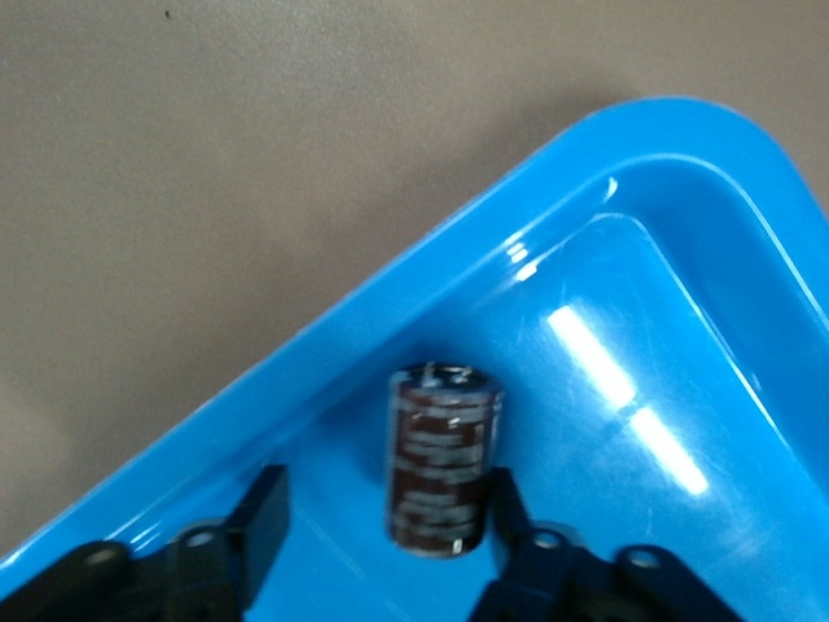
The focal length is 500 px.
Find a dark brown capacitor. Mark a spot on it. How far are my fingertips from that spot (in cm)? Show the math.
Where the fingertips would meet: at (387, 506), depth ≈ 16.4 cm
Dark brown capacitor: at (442, 460), depth ≈ 12.3 cm
Ahead = object depth − fingertip depth = 12.3 − 16.4 = -4.1 cm
Right of the fingertips ≈ 1.6 cm
Down from the fingertips ≈ -2.7 cm
Total distance = √(ahead² + right² + down²) = √((-4.1)² + 1.6² + (-2.7)²) = 5.2 cm
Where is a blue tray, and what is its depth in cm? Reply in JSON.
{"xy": [674, 232], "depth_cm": 13.2}
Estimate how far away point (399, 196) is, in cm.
14.4
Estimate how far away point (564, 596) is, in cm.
9.6
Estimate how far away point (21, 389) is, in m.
0.158
